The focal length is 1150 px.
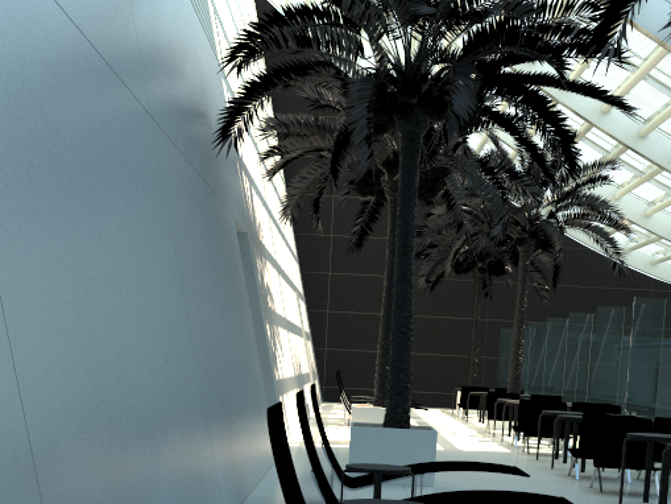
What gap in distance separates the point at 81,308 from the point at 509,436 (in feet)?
62.5

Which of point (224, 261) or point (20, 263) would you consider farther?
point (224, 261)

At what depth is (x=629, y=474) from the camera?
48.5ft

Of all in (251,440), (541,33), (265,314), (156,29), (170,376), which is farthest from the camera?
(265,314)

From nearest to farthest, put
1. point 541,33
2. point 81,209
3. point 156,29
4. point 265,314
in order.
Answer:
point 81,209, point 156,29, point 541,33, point 265,314

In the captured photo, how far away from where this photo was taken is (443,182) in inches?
761

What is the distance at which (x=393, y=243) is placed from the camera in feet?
64.3

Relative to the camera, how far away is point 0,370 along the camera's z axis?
4.16m

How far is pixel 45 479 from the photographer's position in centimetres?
440

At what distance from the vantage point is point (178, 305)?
897 cm

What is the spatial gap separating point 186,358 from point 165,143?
2111 mm

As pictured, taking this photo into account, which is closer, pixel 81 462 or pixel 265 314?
pixel 81 462

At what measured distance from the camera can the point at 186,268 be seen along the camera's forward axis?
32.4 feet

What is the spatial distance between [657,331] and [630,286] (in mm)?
20098

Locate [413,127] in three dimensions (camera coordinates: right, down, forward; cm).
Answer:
(89, -138, 1383)

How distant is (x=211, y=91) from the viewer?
15.8 meters

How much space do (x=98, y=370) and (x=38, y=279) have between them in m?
0.88

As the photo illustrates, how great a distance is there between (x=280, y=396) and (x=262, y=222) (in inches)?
189

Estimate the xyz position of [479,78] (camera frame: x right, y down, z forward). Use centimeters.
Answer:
(149, -173, 1256)

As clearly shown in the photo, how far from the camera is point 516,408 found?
75.7ft

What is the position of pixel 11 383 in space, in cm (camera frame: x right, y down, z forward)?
(-120, 48, 425)

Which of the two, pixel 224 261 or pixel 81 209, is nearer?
pixel 81 209

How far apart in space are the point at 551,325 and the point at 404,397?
46.9 feet
